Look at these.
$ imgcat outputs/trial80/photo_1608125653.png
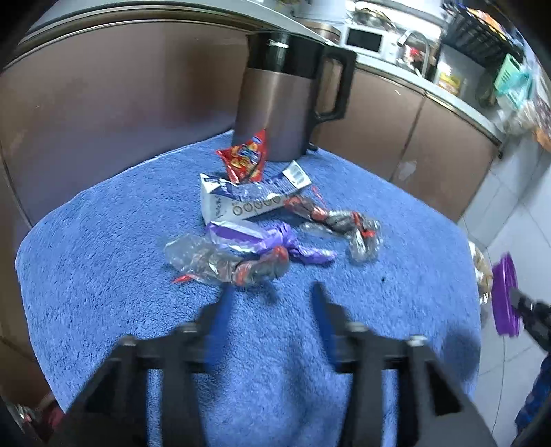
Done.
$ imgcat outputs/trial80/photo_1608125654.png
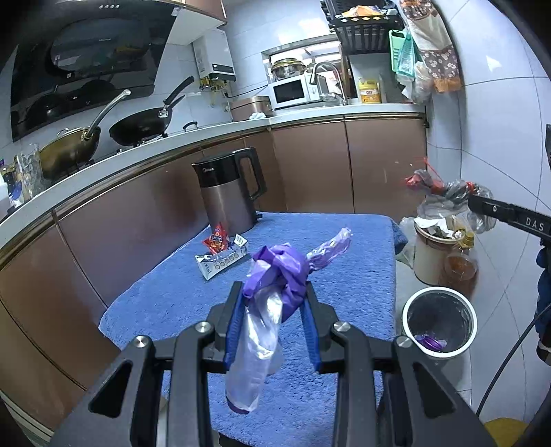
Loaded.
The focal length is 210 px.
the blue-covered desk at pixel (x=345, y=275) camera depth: 37.7 centimetres.
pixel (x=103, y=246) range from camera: 40.8 centimetres.
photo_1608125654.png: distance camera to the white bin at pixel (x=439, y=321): 47.6 centimetres.
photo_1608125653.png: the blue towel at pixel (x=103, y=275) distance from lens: 15.5 centimetres.
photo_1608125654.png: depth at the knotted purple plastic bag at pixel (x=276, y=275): 11.0 centimetres.
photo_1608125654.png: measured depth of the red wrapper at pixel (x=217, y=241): 52.9 centimetres.
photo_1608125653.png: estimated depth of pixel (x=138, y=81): 22.0 centimetres.
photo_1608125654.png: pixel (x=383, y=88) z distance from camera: 110.1 centimetres.
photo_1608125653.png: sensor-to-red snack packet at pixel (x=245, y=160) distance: 27.2 centimetres.
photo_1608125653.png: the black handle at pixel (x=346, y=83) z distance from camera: 29.0 centimetres.
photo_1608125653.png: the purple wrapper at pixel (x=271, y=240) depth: 17.9 centimetres.
